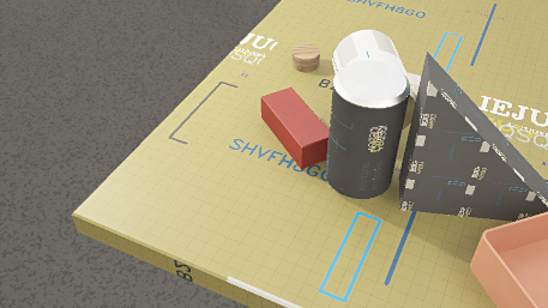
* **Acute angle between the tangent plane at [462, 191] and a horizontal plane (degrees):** 90
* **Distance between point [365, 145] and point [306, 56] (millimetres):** 228
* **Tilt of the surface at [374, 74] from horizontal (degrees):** 0
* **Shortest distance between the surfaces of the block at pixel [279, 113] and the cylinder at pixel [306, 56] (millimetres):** 73
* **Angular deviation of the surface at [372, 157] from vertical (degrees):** 0
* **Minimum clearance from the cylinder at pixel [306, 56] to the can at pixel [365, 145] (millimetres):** 153
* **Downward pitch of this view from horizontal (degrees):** 44
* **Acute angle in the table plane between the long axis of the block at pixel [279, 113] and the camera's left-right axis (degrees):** 63
